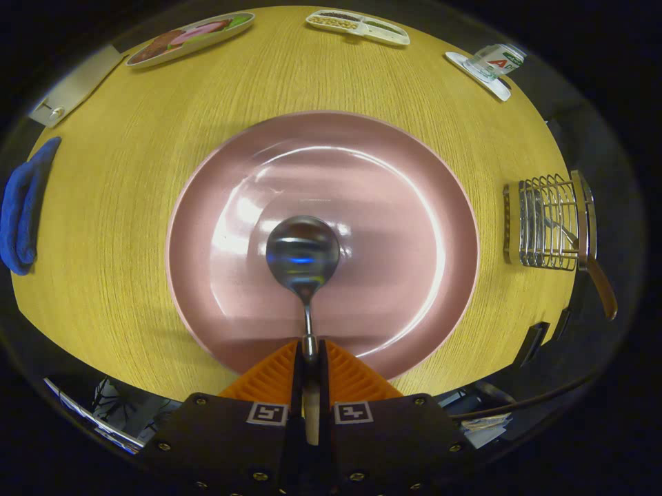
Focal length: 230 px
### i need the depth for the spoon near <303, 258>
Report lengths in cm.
13.1

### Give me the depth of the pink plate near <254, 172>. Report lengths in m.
0.130

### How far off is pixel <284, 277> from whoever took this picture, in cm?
13.3

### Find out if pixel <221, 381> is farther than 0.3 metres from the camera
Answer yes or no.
No

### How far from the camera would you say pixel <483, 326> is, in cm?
18.8

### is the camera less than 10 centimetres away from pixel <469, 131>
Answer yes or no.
No

